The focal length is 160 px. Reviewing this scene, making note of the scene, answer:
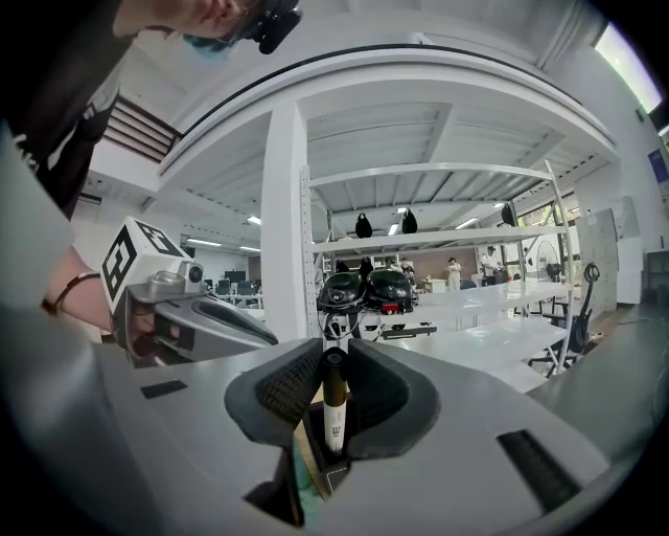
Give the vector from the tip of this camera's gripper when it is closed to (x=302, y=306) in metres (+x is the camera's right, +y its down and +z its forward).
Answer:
(-0.180, 0.180, 0.771)

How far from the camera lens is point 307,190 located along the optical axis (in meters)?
0.940

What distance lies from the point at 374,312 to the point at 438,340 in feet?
3.021

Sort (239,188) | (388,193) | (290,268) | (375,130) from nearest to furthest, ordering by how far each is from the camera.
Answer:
(290,268) → (388,193) → (375,130) → (239,188)

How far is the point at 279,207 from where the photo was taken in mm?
865

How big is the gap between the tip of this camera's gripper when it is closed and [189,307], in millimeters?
135

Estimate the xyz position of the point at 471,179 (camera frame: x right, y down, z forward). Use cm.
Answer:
(99.0, -62.2, 85.2)

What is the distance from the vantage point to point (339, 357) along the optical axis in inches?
3.89

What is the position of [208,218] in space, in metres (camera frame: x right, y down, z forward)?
(-3.424, -1.269, 3.514)

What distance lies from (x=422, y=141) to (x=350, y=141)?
3.212 feet

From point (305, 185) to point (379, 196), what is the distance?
0.621 metres

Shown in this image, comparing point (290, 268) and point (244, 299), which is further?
point (244, 299)

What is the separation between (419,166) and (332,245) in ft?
2.312

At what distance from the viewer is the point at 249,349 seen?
11.0cm

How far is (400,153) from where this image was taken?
192.4 cm

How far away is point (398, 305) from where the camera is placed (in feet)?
2.540

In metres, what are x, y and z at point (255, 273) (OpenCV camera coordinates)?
(-2.884, 0.305, 5.360)

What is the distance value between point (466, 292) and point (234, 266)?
6.448 m

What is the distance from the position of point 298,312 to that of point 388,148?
2.324 m

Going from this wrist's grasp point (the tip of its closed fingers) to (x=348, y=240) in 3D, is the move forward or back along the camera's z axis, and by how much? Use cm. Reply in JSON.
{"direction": "forward", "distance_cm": 76.1}

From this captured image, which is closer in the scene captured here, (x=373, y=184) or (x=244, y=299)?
(x=373, y=184)

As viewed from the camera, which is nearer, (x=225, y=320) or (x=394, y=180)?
(x=225, y=320)

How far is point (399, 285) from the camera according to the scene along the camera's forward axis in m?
0.890

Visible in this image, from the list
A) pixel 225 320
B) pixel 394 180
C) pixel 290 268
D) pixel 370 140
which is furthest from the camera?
pixel 370 140

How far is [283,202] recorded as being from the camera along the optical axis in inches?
33.86

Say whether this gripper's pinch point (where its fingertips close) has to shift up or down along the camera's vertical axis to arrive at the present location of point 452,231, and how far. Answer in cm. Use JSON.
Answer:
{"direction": "up", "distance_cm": 23.4}

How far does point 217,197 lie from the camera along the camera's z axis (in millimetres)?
2644
